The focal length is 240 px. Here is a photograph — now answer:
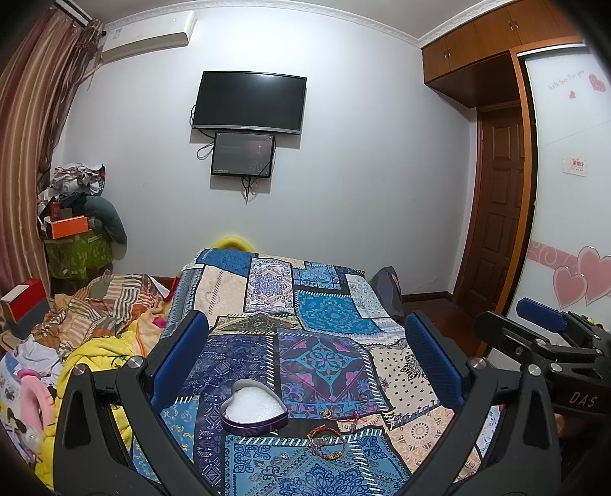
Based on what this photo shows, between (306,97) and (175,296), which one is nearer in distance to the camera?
(175,296)

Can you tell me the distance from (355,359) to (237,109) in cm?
150.0

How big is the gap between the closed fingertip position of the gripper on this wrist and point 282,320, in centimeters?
52.6

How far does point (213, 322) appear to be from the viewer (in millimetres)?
596

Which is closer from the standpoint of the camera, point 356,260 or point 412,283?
point 356,260

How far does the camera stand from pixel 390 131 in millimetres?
1589

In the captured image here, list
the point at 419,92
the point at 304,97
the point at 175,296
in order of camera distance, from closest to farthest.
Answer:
the point at 175,296 < the point at 304,97 < the point at 419,92

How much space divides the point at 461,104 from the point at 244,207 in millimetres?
2290

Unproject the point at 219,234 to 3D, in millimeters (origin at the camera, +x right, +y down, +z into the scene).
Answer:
(-601, -82, 1542)

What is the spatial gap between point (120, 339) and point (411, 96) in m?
2.32

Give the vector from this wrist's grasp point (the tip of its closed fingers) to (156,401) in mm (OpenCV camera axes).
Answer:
(-52, 19, -75)

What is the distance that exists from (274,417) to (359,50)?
2.16 meters

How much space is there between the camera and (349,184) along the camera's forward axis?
163.8 cm

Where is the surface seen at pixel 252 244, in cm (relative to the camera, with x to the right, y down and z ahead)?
(-37.6, -1.1, 161.2)

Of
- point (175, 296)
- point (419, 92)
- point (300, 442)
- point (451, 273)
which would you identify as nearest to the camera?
point (300, 442)

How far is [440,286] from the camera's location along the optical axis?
2.11 metres

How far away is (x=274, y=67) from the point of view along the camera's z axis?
51.24 inches

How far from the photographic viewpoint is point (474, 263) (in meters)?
1.78

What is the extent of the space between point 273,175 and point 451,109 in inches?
71.12

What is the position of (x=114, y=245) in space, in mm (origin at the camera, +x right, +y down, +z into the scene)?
(-1481, 0, 1362)

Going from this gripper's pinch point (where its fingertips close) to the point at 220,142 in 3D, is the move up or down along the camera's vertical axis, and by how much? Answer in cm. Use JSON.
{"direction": "up", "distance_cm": 69.2}

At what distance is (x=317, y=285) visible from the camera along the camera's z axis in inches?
35.11

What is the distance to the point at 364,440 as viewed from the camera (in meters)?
0.25

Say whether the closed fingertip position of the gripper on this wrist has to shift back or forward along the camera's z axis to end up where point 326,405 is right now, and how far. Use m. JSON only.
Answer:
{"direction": "forward", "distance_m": 0.209}

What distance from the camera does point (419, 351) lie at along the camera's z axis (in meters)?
0.10

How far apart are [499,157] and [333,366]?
2.19m

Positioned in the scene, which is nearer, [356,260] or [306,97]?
[306,97]
